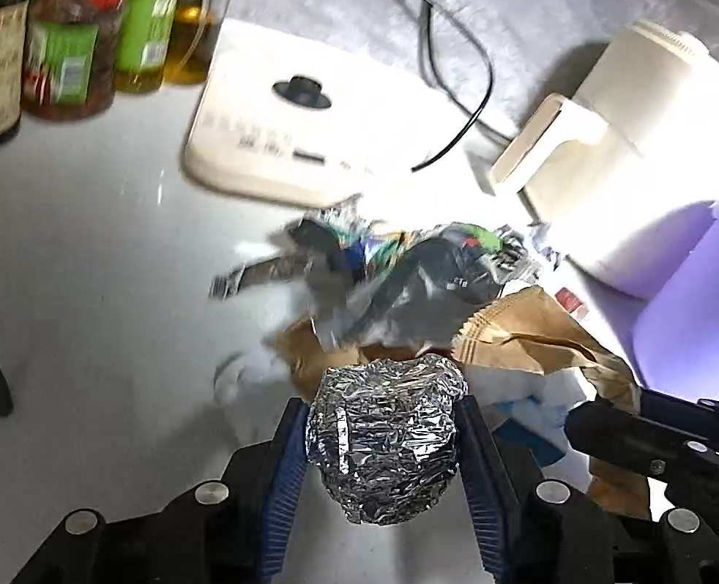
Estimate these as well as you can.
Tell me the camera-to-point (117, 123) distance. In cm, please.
29.7 cm

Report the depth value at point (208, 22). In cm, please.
34.1 cm

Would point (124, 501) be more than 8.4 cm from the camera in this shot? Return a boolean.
true

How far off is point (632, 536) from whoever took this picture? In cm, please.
6.3 cm

